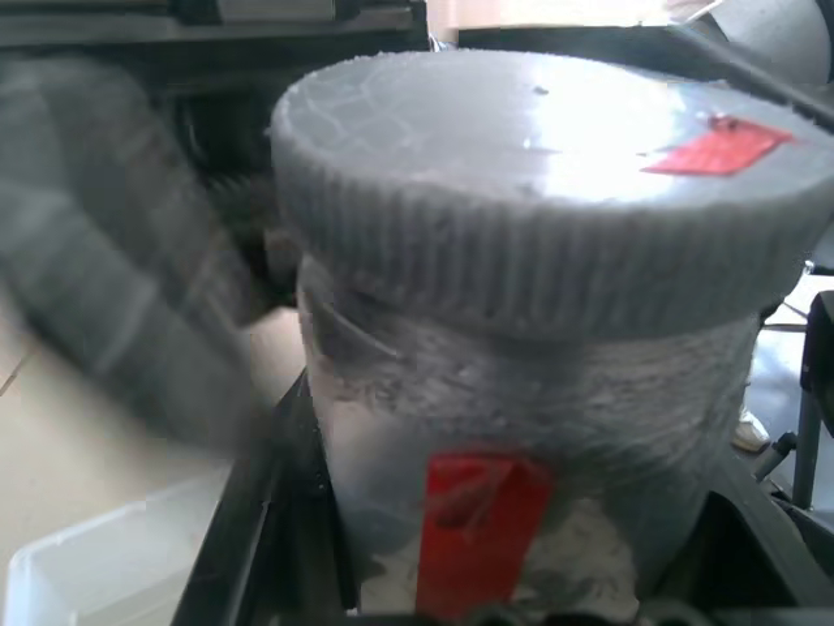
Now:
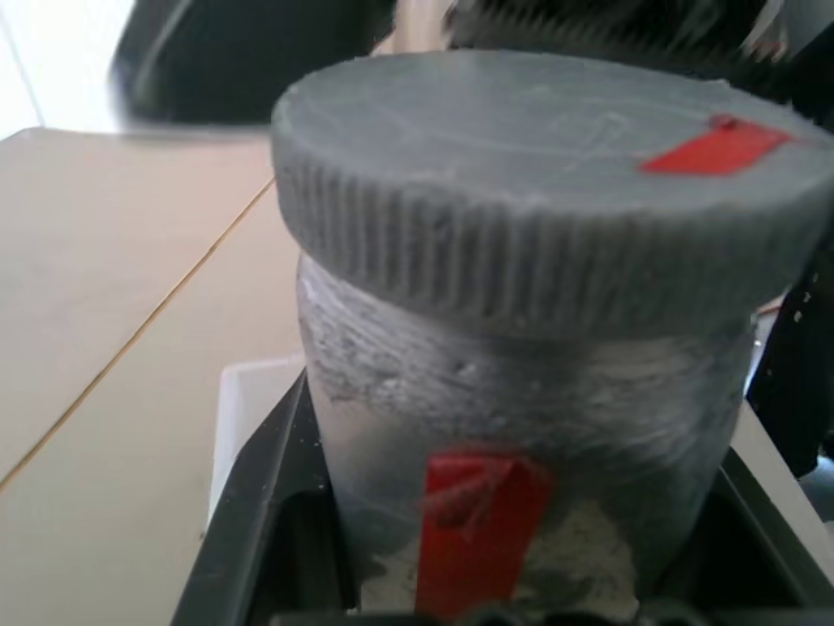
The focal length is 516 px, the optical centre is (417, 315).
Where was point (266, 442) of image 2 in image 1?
on the gripper
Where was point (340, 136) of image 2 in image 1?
moved
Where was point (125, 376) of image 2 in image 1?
out of view
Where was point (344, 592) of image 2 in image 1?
on the gripper
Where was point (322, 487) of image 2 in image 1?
on the gripper
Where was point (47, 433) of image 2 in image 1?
out of view
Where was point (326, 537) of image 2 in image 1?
on the gripper
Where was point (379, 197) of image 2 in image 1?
moved
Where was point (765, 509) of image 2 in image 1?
on the gripper
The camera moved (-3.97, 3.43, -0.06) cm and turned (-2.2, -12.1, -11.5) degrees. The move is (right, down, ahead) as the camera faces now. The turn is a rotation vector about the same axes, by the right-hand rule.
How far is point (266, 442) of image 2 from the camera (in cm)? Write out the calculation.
In image 1: it moves with the camera, so can't triangulate
Depth by eye ~ 6.8 cm
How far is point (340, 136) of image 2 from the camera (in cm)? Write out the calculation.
In image 1: it moved, so can't triangulate
Depth by eye ~ 5.2 cm
